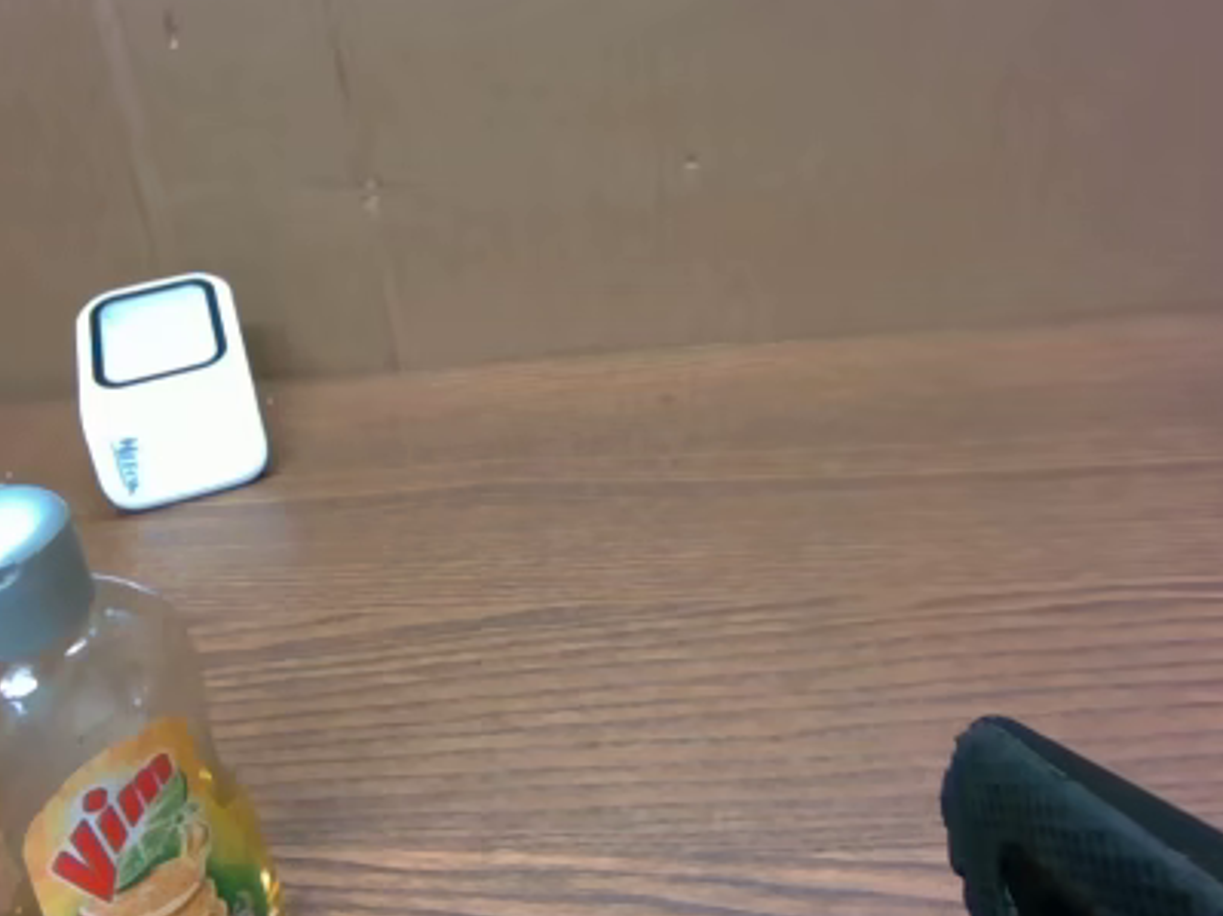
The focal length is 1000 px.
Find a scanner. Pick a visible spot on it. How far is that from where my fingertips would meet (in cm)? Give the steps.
Where the fingertips would meet: pixel (470, 765), depth ≈ 9.5 cm
Scanner: pixel (167, 390), depth ≈ 51.9 cm
Ahead = object depth - fingertip depth = 51.9 - 9.5 = 42.4 cm
Right of the fingertips ≈ -15.9 cm
Down from the fingertips ≈ -4.0 cm
Total distance = √(ahead² + right² + down²) = √(42.4² + (-15.9)² + (-4.0)²) = 45.5 cm
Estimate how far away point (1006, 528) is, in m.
0.41
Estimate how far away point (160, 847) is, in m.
0.22
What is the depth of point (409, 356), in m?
0.66
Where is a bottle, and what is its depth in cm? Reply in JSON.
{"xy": [99, 770], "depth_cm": 20.9}
